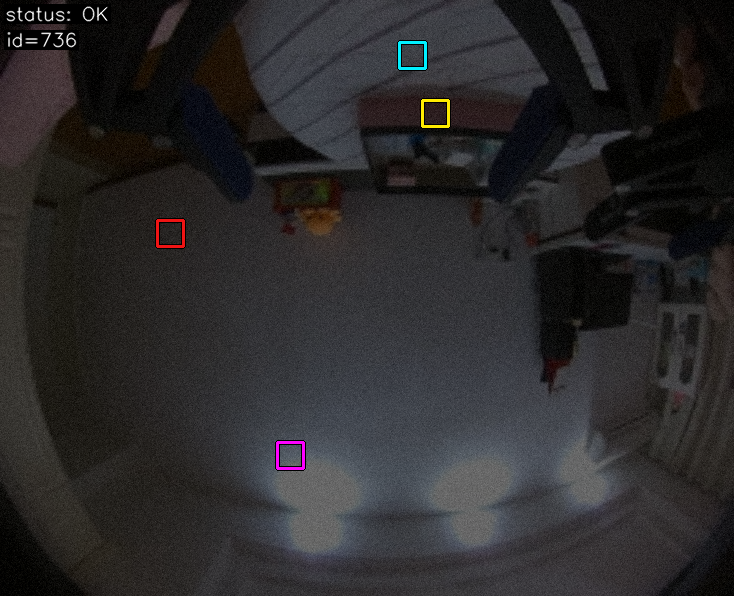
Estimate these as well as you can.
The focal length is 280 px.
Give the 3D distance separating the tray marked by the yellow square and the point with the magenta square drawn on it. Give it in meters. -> approximately 1.90 m
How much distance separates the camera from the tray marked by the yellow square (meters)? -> approximately 0.30 m
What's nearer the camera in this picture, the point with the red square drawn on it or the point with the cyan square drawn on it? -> the point with the cyan square drawn on it
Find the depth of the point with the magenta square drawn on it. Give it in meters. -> approximately 1.52 m
